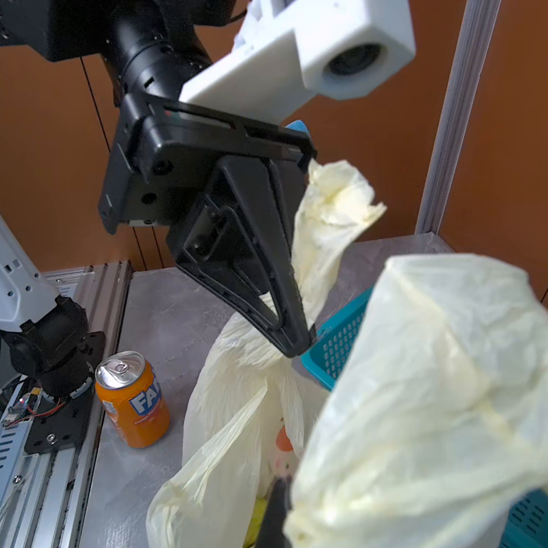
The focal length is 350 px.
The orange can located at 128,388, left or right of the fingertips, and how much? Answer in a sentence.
Relative to the jaws, the side-to-side position of the orange can located at 128,388 is 19.1 cm to the left.
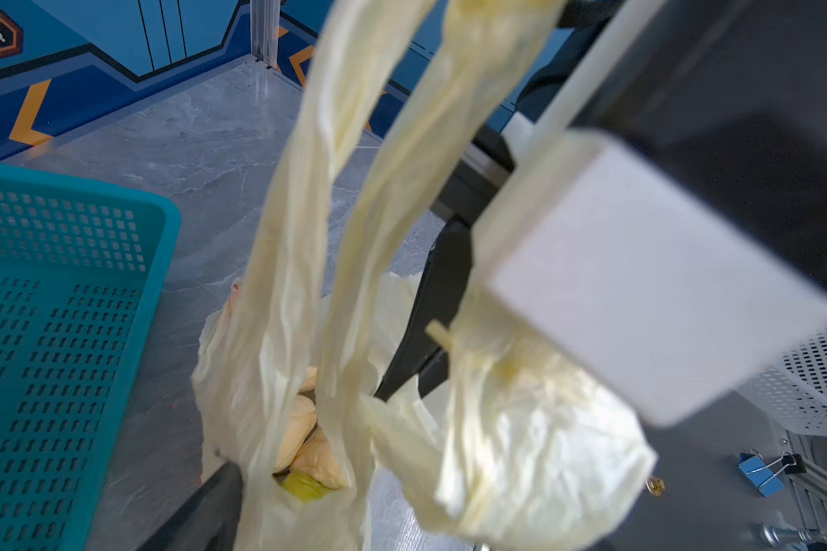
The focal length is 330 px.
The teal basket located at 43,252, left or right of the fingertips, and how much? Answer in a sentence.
Relative to the jaws, the side-to-side position of the teal basket located at 43,252 is 35.6 cm to the left.
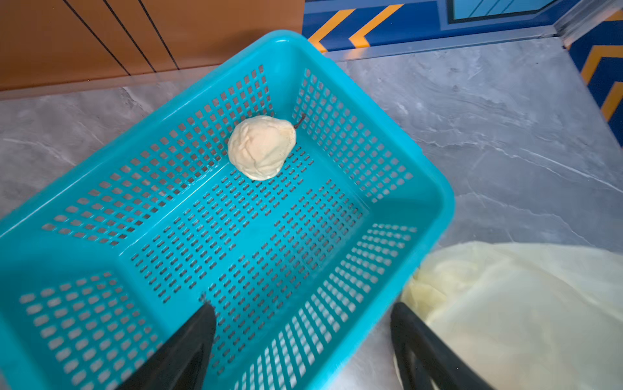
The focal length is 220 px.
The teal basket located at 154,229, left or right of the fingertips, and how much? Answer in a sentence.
Relative to the jaws, the side-to-side position of the teal basket located at 154,229 is 18.9 cm to the left.
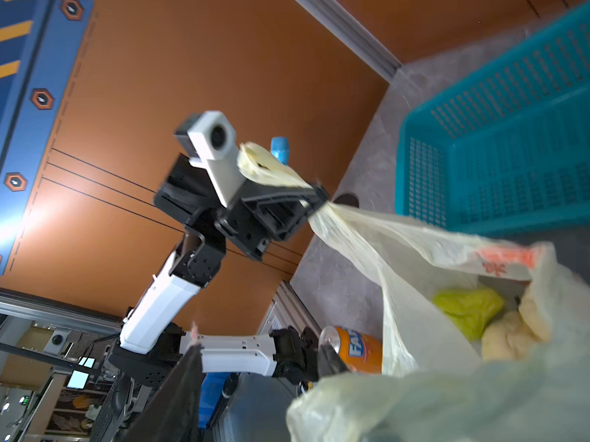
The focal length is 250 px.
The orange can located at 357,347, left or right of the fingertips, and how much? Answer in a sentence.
Relative to the jaws, the side-to-side position of the orange can located at 357,347 is 17.0 cm to the right.
